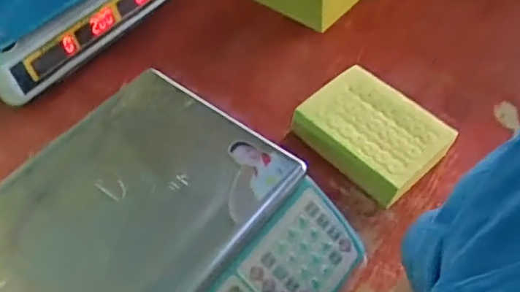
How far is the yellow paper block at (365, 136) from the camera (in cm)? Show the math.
Edges: (321, 87), (426, 173)
True size ≈ 17.1 cm
Size in the image = sqrt((426 - 321)^2 + (173 - 87)^2) = 136 px
Focal length ≈ 530 px
Depth = focal length * true size / size in the image = 530 * 17.1 / 136 = 66.6 cm
